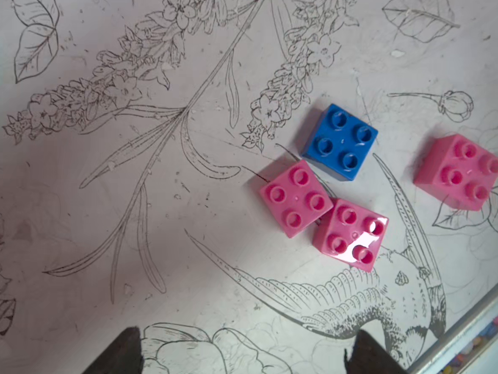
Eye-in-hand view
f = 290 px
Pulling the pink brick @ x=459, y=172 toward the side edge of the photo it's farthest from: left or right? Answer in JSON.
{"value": "left"}
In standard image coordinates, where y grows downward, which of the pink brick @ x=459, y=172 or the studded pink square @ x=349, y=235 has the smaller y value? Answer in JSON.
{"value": "the pink brick"}
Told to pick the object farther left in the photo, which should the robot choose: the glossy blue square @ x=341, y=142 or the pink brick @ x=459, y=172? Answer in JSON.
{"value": "the glossy blue square"}
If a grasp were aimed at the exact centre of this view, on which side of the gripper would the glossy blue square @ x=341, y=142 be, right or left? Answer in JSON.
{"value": "right"}
